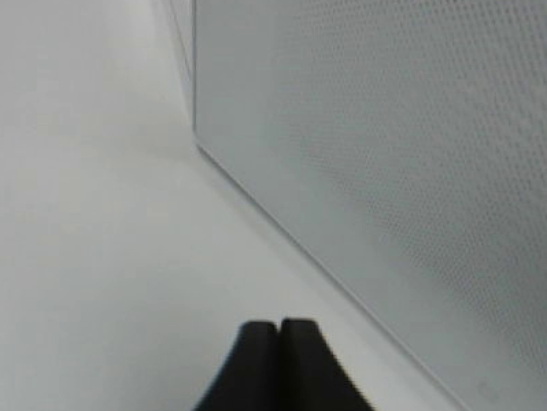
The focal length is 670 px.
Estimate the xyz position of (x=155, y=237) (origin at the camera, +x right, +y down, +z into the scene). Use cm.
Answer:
(-4.2, 1.1, 24.2)

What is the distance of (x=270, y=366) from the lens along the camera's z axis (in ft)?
0.32

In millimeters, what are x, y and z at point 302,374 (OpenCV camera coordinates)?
(4, 24, 96)

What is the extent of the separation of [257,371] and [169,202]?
16.1 cm

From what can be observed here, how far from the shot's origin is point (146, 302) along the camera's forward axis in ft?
0.75

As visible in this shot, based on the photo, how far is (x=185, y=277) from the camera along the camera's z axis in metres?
0.23

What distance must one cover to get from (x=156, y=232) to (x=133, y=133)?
0.156 ft

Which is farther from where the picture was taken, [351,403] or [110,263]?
[110,263]

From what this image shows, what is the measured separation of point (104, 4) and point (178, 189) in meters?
0.11

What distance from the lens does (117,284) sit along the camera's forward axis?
9.02 inches

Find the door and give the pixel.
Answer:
(457, 169)

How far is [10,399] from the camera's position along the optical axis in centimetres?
20.5

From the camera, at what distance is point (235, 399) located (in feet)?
0.29

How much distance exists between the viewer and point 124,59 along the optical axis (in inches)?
11.42

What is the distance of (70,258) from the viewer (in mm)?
232

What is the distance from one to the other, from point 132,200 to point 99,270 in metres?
0.03
